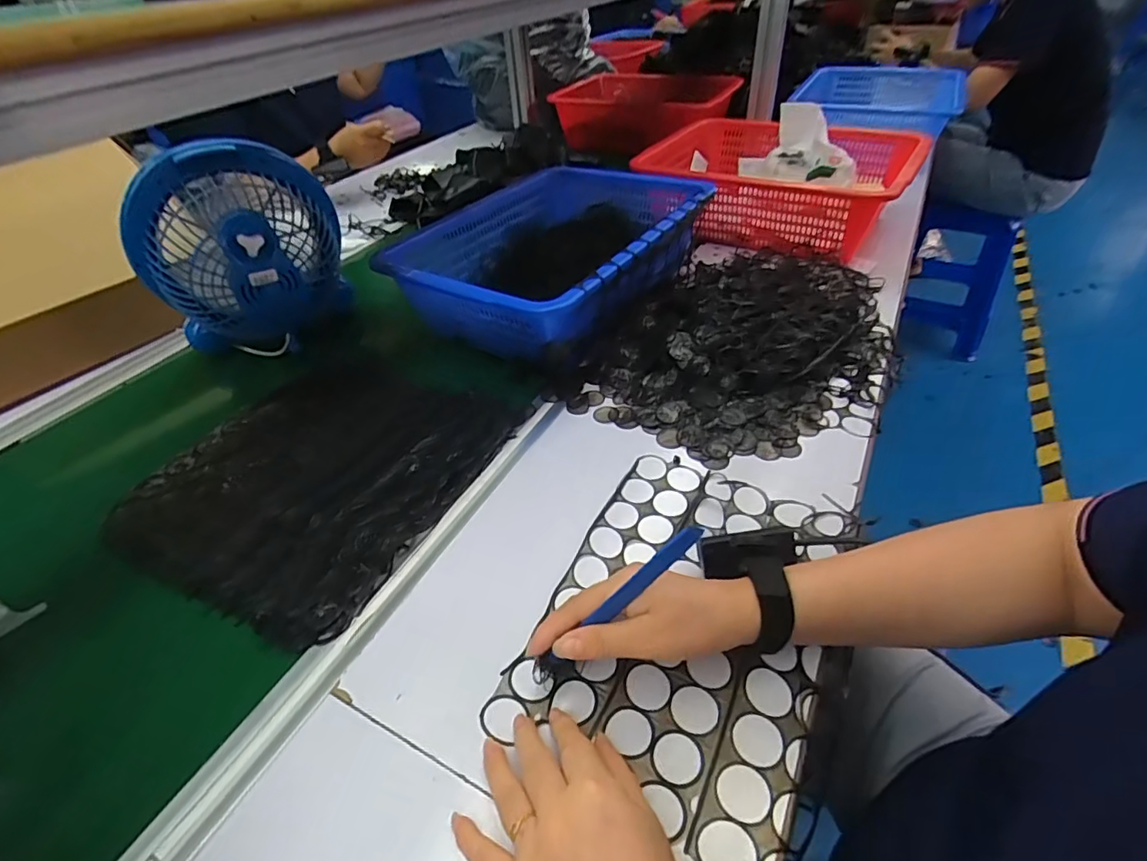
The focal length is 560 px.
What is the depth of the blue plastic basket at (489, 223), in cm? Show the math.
Endpoints: (426, 323), (707, 183)
True size ≈ 41.2 cm
Apparent size = sqrt((707 - 426)^2 + (323 - 183)^2) = 314 px
Distance from the camera = focal length * true size / apparent size = 560 * 41.2 / 314 = 73.5 cm
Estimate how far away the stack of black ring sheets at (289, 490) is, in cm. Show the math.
Endpoints: (106, 541), (524, 417)
True size ≈ 44.1 cm
Apparent size = sqrt((524 - 106)^2 + (541 - 417)^2) = 436 px
Distance from the camera = focal length * true size / apparent size = 560 * 44.1 / 436 = 56.6 cm
